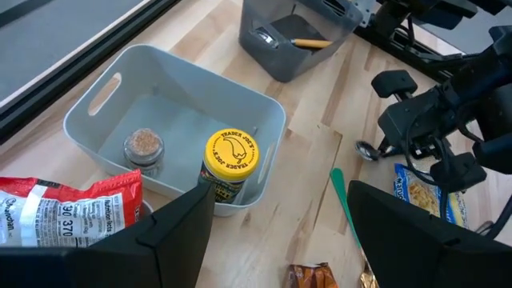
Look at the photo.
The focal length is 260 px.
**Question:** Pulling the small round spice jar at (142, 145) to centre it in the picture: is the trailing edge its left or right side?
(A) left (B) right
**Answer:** (A)

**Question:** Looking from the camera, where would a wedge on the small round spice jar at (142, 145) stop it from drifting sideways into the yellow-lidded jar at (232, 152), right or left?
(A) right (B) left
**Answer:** (A)

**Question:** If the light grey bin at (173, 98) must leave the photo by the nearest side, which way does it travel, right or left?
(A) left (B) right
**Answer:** (A)

